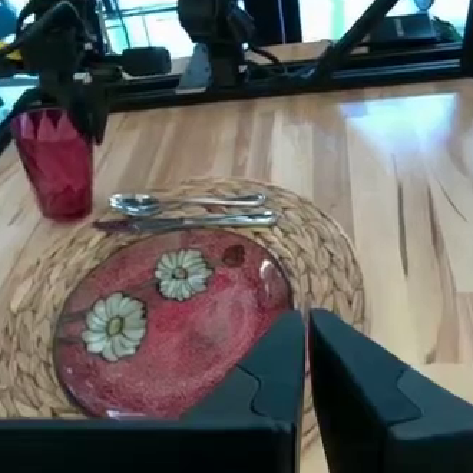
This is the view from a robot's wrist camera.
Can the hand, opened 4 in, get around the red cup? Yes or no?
yes
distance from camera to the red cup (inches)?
Around 20.9 in.
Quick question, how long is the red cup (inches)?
5.3 in end to end.
